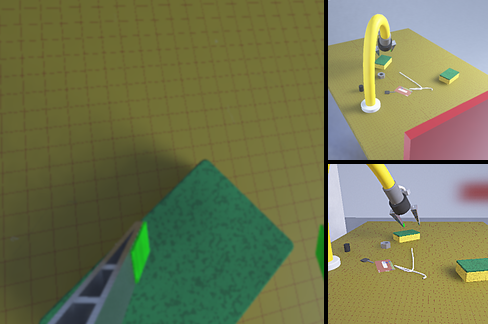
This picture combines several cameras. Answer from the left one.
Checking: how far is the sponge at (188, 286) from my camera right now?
6.4 in
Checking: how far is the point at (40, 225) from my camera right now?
8.1 in
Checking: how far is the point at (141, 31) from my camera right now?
9.1 in
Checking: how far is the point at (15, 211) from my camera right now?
8.2 in
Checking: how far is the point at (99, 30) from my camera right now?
9.2 in
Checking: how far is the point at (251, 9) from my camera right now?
9.2 in
